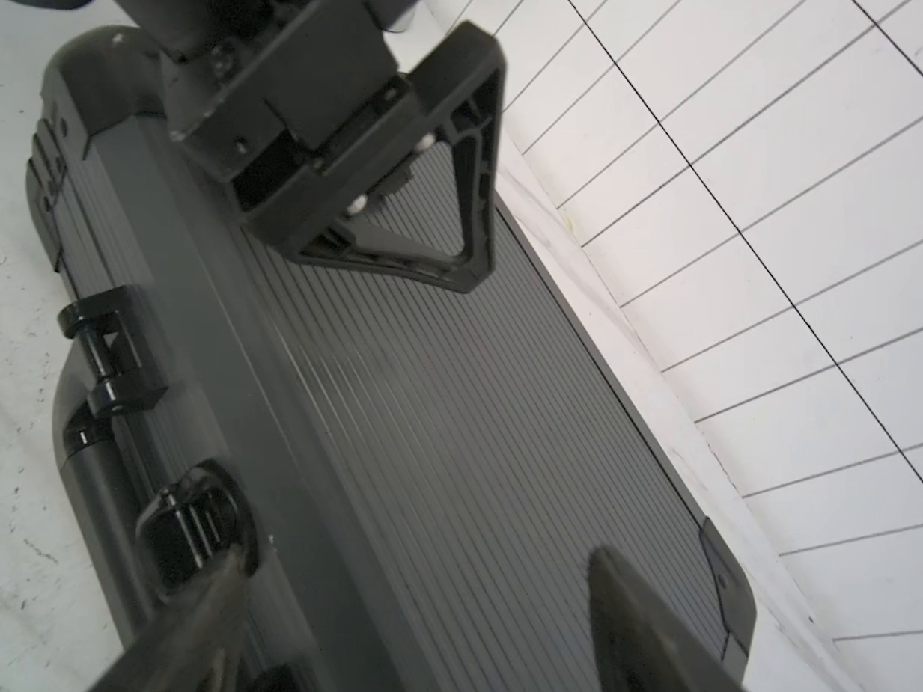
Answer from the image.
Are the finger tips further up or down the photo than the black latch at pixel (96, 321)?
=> down
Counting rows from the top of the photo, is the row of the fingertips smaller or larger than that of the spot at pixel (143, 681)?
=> smaller
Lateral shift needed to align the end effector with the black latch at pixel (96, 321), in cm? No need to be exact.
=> left 10
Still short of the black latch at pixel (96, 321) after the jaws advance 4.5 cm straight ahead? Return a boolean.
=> true
